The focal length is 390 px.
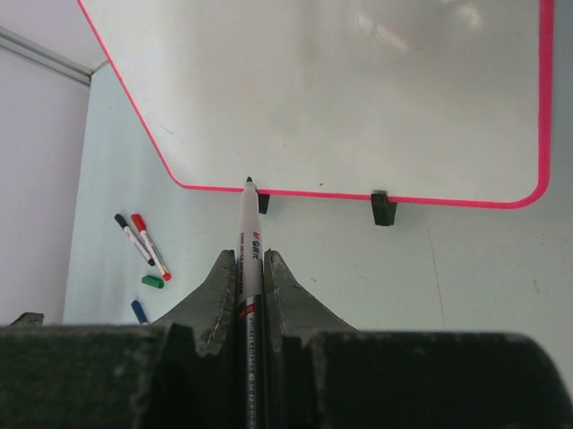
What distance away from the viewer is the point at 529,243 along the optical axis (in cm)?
29.9

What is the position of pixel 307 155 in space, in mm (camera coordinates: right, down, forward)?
(19, -55, 362)

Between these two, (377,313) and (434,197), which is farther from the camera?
(377,313)

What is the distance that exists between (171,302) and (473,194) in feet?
1.297

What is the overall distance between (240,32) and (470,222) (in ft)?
0.806

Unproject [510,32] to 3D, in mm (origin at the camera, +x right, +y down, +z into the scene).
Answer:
(124, -101, 224)

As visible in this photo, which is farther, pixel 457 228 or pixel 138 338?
pixel 457 228

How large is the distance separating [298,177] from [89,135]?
579mm

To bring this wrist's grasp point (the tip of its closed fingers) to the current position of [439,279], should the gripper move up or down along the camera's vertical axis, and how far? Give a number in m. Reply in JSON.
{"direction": "down", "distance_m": 0.036}

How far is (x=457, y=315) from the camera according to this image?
12.52 inches

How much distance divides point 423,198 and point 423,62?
11.0 cm

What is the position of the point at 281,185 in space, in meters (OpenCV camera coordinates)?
(-0.006, -0.030, 0.405)

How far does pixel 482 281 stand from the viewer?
312 millimetres

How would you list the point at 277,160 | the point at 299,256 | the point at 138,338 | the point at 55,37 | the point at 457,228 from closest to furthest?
1. the point at 138,338
2. the point at 457,228
3. the point at 277,160
4. the point at 299,256
5. the point at 55,37

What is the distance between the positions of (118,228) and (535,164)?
0.582m

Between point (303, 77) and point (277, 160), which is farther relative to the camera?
point (277, 160)

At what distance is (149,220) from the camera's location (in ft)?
1.911

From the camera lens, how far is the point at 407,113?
0.935 feet

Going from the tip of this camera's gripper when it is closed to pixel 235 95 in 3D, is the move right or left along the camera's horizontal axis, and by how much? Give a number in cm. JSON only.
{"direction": "left", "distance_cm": 3.6}

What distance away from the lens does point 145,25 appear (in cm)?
37.0

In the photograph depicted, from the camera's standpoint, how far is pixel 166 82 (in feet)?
1.329

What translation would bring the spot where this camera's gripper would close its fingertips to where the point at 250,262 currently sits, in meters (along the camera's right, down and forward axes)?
(0.001, -0.003, -0.027)

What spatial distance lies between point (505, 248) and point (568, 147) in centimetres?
8.5

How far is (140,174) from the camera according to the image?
0.625 metres

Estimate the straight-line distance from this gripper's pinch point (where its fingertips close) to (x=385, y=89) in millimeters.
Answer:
191

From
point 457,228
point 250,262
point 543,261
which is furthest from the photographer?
point 457,228

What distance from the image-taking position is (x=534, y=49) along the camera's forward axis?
22.3 centimetres
